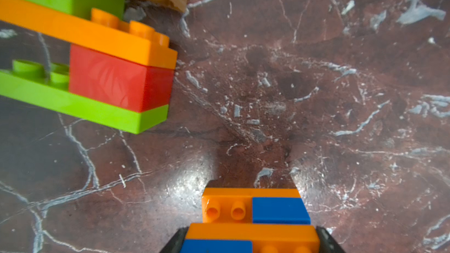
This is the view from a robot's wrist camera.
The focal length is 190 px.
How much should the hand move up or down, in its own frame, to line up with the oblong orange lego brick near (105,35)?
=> The up/down offset of the oblong orange lego brick near (105,35) from the tool axis, in the gripper frame, is 8.7 cm up.
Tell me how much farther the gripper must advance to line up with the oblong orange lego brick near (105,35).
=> 2.0 cm forward.
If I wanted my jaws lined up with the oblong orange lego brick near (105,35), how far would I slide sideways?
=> 5.9 cm left to line up with the oblong orange lego brick near (105,35).
